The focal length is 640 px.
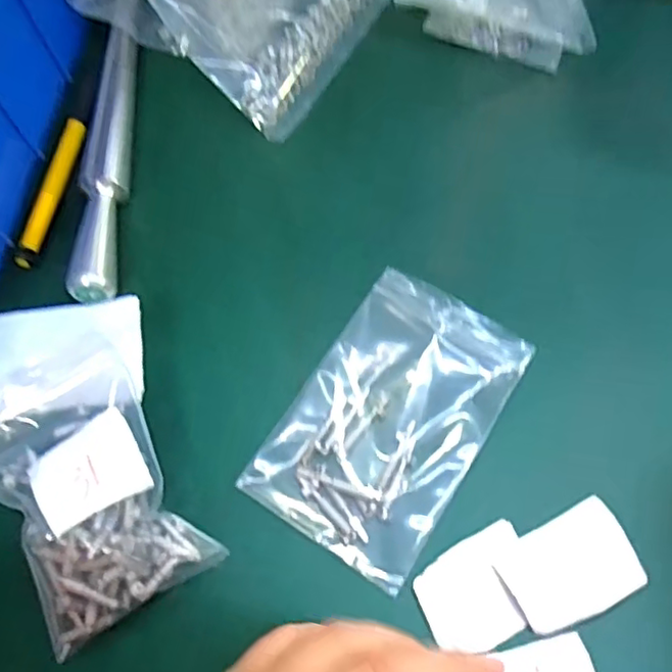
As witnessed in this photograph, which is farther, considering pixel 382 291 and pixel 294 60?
pixel 294 60

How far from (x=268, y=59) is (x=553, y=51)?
0.537 ft

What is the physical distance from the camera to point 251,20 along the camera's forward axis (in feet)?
1.177

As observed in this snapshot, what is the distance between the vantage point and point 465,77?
0.365m

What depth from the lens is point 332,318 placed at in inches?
11.95

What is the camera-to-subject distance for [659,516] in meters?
0.263

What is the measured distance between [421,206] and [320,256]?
61 mm

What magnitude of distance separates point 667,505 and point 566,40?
261mm

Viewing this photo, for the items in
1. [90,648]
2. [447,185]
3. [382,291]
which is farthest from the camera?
[447,185]

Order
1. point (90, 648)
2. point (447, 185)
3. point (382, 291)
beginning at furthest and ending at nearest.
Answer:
point (447, 185) > point (382, 291) > point (90, 648)

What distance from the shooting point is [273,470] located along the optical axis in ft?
0.903

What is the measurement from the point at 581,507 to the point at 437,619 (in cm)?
7.5

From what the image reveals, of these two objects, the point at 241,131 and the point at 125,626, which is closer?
the point at 125,626

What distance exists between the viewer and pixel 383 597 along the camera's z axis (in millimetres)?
253

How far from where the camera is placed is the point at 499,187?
13.27 inches

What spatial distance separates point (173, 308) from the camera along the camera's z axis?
1.026 feet

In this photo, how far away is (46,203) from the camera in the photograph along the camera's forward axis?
0.332 m

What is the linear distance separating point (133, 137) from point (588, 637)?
0.328 m

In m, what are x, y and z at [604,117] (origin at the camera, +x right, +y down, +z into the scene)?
(0.147, -0.119, 0.349)

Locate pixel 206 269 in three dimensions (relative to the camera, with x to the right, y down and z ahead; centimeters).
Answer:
(-6.6, -3.4, 32.3)

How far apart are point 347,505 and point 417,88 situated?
0.234 metres

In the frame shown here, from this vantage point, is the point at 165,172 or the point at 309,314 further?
the point at 165,172

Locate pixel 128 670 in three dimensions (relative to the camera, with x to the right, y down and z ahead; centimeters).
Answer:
(-8.1, 13.1, 24.9)
